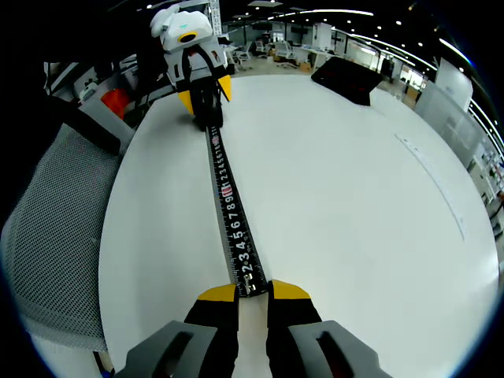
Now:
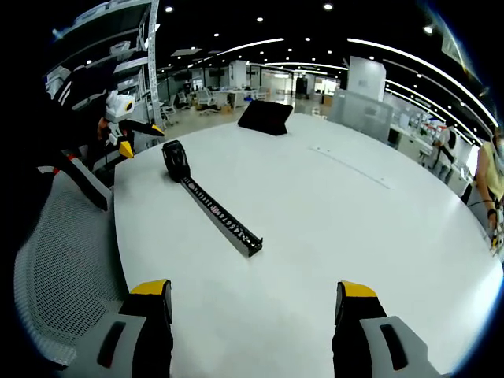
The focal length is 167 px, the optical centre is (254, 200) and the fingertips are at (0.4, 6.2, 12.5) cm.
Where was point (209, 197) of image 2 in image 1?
[228, 167]
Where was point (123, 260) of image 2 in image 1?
[105, 222]
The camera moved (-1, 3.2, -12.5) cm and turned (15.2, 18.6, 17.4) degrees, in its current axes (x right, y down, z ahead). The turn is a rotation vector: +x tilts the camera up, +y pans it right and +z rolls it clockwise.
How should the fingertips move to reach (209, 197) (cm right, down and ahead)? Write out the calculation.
In image 1: (228, 167)
Lens distortion: small
Corrected for the turn = (228, 167) rotated by (-15.2, -18.6, -17.4) degrees = (165, 229)
Shift in x = 165 − 209 = -44 px
Pixels from centre = 165 − 254 = -89 px
Depth = (focal length × move right − pixels from centre × move ahead) / shift = (167 × (-1) − (-89) × (-12.5)) / (-44) = (-167 − 1112.5) / (-44) = -1279.5 / (-44) = 29.1 cm
Right of the camera = (x − centre x) × depth / focal length = (209 − 254) × 29.1 / 167 = -7.8 cm
Down from the camera = (y − centre y) × depth / focal length = (197 − 200) × 29.1 / 167 = -0.5 cm
From the fingertips = (right, down, depth) − fingertips = (-7.8, -0.5, 29.1) − (0.4, 6.2, 12.5) = (-8.2, -6.7, 16.6) cm
Between the fingers? no
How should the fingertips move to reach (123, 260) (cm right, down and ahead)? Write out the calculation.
In image 1: (105, 222)
Lens distortion: too large to triangulate
Estimated depth ≈ 19.3 cm
Right of the camera ≈ -20.9 cm
Down from the camera ≈ 9.6 cm
From the fingertips = (right, down, depth) − fingertips = (-20.9, 9.6, 19.3) − (0.4, 6.2, 12.5) = (-21.3, 3.4, 6.8) cm
Between the fingers? no
